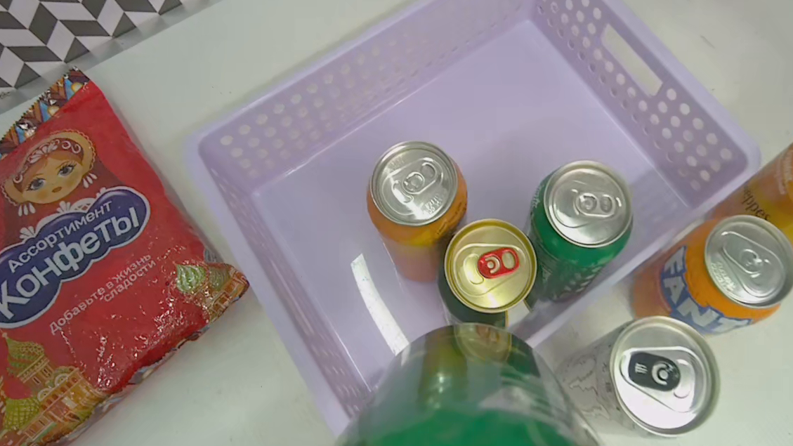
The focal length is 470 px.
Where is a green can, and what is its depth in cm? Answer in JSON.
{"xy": [582, 201], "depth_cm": 29.7}
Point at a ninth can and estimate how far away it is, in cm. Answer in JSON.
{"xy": [718, 282], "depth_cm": 27.9}
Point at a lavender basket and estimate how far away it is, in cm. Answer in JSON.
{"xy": [516, 69], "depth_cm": 46.1}
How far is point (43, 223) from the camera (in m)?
0.356
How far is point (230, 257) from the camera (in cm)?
40.2
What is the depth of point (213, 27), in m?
0.476
